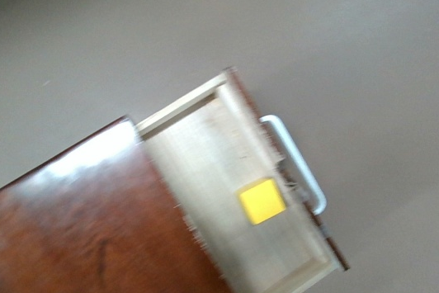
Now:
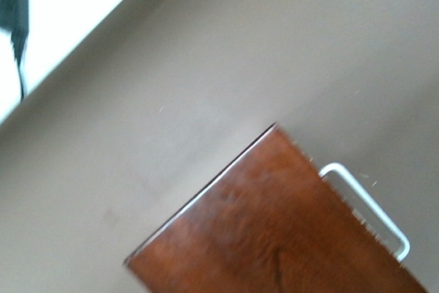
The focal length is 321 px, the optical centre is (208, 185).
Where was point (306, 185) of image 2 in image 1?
[145, 183]
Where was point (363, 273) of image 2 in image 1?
[185, 278]
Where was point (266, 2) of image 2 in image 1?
[175, 4]
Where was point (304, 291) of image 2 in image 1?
[124, 288]
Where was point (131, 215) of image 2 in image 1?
out of view
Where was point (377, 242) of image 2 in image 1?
[203, 250]
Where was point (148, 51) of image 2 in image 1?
[45, 19]
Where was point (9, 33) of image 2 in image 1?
out of view
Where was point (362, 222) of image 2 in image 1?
[193, 229]
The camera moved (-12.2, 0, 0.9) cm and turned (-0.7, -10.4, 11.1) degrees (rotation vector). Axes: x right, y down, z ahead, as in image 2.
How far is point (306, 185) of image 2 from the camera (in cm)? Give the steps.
Match in image 1: (145, 183)
Lens distortion: small
Corrected for the turn = (145, 183) rotated by (0.7, 10.4, -11.1) degrees = (204, 186)
Parallax in x = 204 - 306 = -102 px
Pixels from centre = 204 - 208 = -4 px
Depth = (focal length * move right - pixels from centre * move ahead) / parallax = (321 * (-12.2) - (-4) * 0.9) / (-102) = (-3916.2 - (-3.6)) / (-102) = -3912.6 / (-102) = 38.4 cm
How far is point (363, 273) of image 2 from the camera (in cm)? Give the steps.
Match in image 1: (185, 278)
Lens distortion: small
Corrected for the turn = (185, 278) rotated by (0.7, 10.4, -11.1) degrees = (261, 272)
Parallax in x = 261 - 363 = -102 px
Pixels from centre = 261 - 208 = 53 px
Depth = (focal length * move right - pixels from centre * move ahead) / parallax = (321 * (-12.2) - 53 * 0.9) / (-102) = (-3916.2 - 47.7) / (-102) = -3963.9 / (-102) = 38.9 cm
